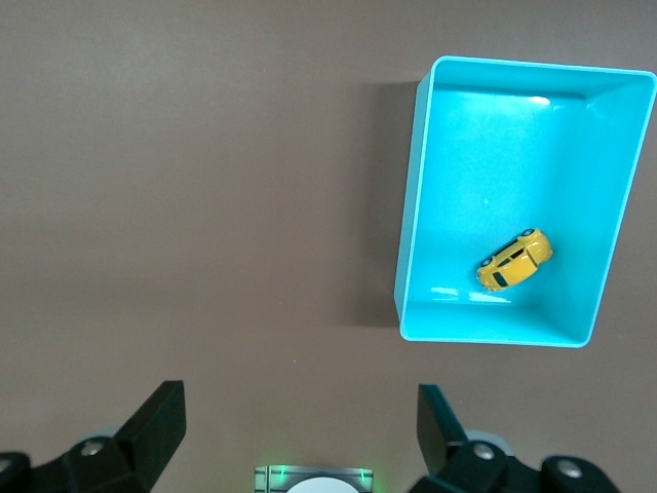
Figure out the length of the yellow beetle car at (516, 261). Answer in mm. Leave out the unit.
105
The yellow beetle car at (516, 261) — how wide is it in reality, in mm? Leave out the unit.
50
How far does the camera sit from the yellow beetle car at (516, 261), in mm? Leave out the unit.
527
